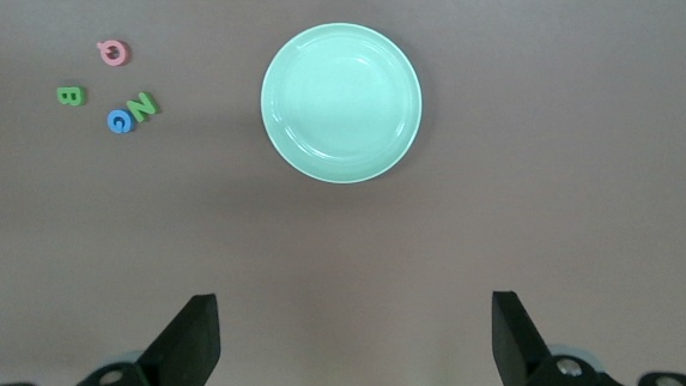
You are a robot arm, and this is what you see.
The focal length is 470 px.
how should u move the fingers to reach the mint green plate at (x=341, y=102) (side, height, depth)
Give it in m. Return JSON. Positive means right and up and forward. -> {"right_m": -0.041, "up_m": 0.046, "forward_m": 0.437}
